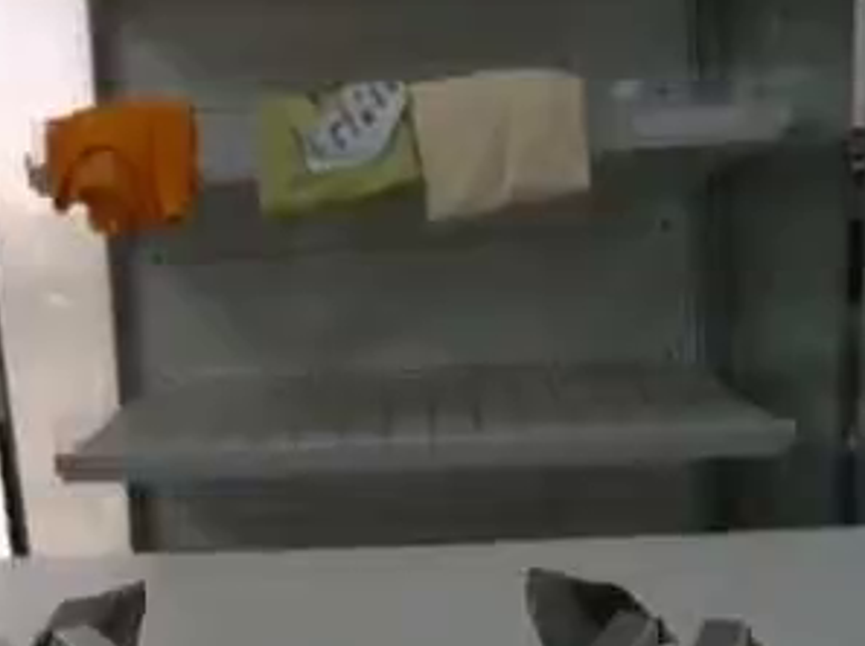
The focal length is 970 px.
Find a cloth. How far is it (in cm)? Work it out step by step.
Location: (499, 123)
Edges: (421, 153), (585, 127)
Size in the image = sqrt((585 - 421)**2 + (153 - 127)**2) = 166 px
Actual size ~ 18.9 cm
Depth = focal length * actual size / size in the image = 970 * 18.9 / 166 = 110.4 cm
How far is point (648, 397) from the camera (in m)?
1.29
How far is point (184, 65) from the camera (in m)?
1.53
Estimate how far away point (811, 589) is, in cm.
55.0
